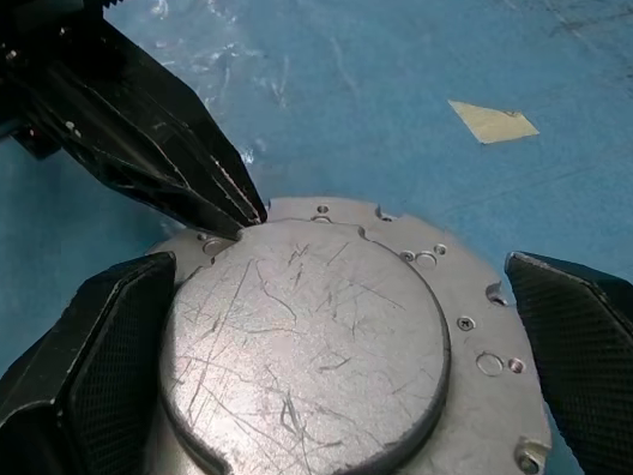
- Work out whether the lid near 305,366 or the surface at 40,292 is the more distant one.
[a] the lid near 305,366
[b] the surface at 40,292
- [b]
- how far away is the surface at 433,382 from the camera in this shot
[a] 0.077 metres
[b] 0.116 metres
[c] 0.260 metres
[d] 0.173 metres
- [a]
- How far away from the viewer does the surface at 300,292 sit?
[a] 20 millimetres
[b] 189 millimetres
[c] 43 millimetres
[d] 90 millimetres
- [d]
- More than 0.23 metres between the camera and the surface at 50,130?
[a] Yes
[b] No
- [b]
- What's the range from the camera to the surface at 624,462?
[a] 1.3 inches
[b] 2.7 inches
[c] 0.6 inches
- [b]
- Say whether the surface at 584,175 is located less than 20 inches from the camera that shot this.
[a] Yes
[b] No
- [a]
